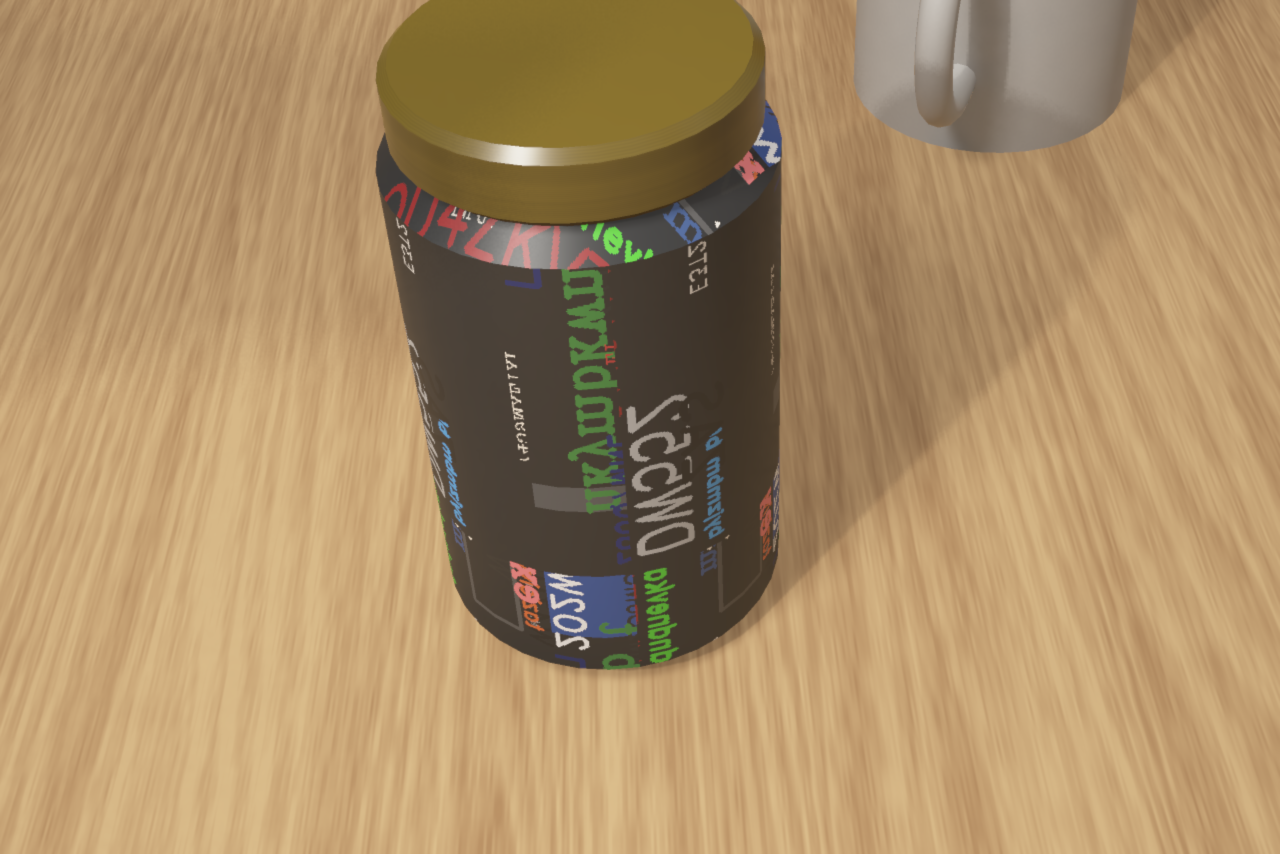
The jar at column 592, row 312 and the point at column 40, row 101: which is further from the camera? Use a full sentence. Of the jar at column 592, row 312 and the point at column 40, row 101, the one with the larger depth is the point at column 40, row 101.
Which is closer to the camera if you compare the point at column 665, row 848 and the point at column 652, row 121? Use a full sentence. Of the point at column 652, row 121 and the point at column 665, row 848, the one nearer the lens is the point at column 652, row 121.
Note to self: check how much farther the point at column 1103, row 144 is from the camera than the point at column 327, row 841. In centimeters, please. Use a full sentence. Behind the point at column 327, row 841, at a greater camera distance, sits the point at column 1103, row 144, by 15.8 cm.
How far back from the lens is the point at column 1028, row 809, in centimeters? Use a full sentence. The distance between the lens and the point at column 1028, row 809 is 31.9 cm.
Estimate how far the point at column 455, row 834 lies from the jar at column 592, row 312 in the physical scene. In centimeters, please. Use a full sentence. The point at column 455, row 834 lies at a distance from the jar at column 592, row 312 of about 11.0 cm.
